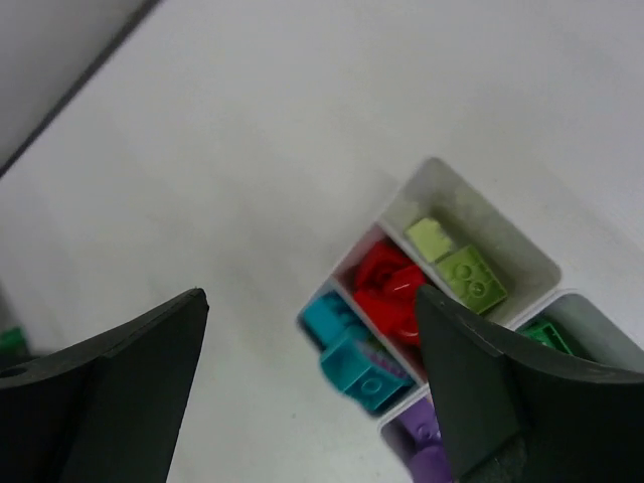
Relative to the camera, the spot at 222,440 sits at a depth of 37.2 centimeters.
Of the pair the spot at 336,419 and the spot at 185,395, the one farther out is the spot at 336,419.
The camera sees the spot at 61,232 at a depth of 46.5 centimeters.
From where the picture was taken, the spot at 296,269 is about 37.2 centimeters away.
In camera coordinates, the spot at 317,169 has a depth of 37.9 centimeters.
